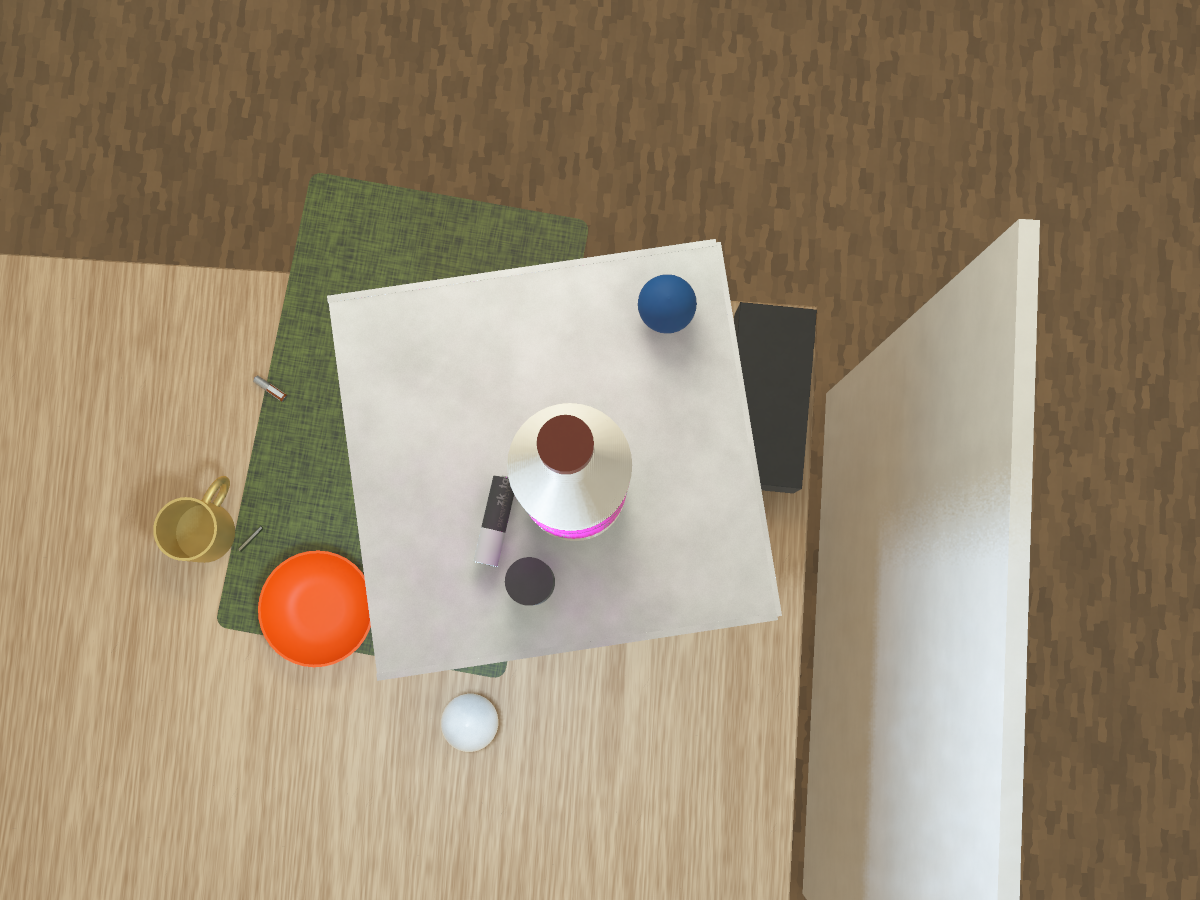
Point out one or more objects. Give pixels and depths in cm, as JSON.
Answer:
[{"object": "mug", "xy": [196, 526], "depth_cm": 162.2}, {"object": "bottle", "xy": [570, 470], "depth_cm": 70.1}]

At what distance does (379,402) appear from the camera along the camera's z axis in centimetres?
100.9

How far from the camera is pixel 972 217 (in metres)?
2.404

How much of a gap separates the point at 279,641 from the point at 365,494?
2.129 ft

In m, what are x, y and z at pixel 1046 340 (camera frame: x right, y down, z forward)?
(0.789, -0.193, 2.379)

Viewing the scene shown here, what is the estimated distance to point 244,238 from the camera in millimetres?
2397

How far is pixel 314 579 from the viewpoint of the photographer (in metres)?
1.615

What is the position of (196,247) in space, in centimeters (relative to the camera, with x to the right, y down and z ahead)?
(-71.8, -36.0, 239.5)

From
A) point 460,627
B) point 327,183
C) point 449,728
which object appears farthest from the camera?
point 327,183

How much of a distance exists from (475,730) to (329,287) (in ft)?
1.862

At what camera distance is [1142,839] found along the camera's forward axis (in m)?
2.284

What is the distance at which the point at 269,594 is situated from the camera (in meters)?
1.591

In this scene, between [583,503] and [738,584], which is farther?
[738,584]

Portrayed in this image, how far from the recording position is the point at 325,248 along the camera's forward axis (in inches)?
65.52

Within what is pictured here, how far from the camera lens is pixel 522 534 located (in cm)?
99.8

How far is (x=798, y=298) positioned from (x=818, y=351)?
10.1 cm

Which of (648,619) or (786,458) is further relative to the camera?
(786,458)

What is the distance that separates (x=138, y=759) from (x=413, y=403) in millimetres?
820
